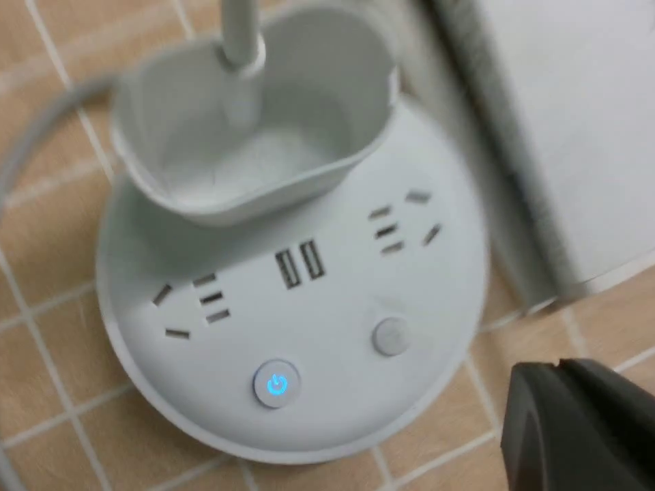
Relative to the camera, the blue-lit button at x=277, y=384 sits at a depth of 21 cm.
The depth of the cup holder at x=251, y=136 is 20 cm.
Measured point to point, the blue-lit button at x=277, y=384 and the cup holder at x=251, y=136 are 8 cm apart.
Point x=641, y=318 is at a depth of 27 cm.
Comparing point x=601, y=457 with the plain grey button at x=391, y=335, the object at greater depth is the plain grey button at x=391, y=335.
